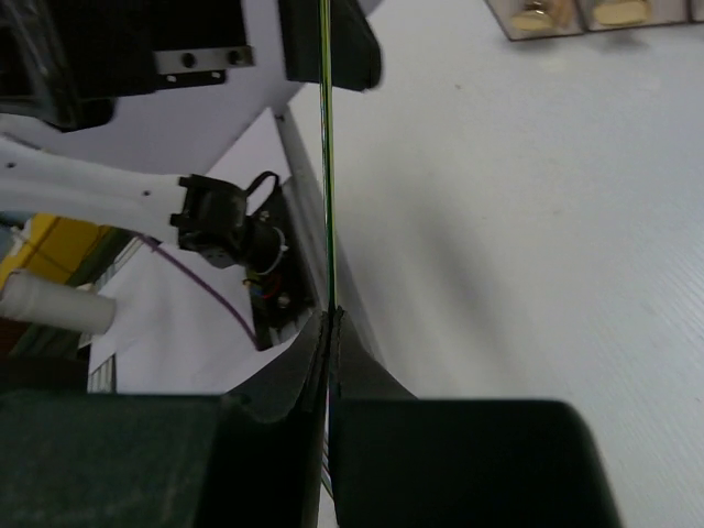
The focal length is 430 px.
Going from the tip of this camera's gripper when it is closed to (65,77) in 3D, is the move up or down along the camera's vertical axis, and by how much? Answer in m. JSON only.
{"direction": "up", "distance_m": 0.088}

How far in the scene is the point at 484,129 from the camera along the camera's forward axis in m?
0.432

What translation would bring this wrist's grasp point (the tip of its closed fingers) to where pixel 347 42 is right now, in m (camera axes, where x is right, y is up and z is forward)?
(0.004, 0.104, 0.015)

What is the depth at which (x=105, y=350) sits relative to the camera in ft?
2.855

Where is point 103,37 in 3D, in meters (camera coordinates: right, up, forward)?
(-0.095, 0.089, 0.162)

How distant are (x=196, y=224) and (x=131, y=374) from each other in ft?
1.462

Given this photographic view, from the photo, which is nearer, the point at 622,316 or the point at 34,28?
the point at 34,28

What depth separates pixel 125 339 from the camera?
820 millimetres

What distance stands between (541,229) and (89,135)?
27.25 inches

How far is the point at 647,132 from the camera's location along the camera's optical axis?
0.330 meters

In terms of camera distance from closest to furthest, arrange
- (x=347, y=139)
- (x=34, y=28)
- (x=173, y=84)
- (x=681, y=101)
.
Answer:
(x=34, y=28) → (x=173, y=84) → (x=681, y=101) → (x=347, y=139)

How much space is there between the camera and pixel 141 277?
0.865 m

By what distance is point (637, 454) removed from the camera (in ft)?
0.889

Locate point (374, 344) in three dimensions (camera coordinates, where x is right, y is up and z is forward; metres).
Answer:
(0.022, -0.075, 0.433)

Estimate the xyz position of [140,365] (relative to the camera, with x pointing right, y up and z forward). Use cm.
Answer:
(-36.9, -16.6, 74.4)

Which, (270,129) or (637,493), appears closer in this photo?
(637,493)

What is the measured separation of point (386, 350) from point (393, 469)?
398mm

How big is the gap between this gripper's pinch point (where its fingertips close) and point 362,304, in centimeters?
31.3

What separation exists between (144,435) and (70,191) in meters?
0.475

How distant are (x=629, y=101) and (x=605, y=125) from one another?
2.5cm

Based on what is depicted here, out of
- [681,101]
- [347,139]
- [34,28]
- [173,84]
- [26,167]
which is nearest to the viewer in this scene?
[34,28]

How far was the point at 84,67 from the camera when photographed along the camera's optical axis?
16.3 centimetres

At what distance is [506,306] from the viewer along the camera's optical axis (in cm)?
35.8

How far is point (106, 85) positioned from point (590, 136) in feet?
1.165

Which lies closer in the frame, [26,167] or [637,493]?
[637,493]

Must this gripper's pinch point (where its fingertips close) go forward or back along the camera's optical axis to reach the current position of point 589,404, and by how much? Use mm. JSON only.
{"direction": "forward", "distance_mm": 147}

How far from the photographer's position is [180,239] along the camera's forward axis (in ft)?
1.521
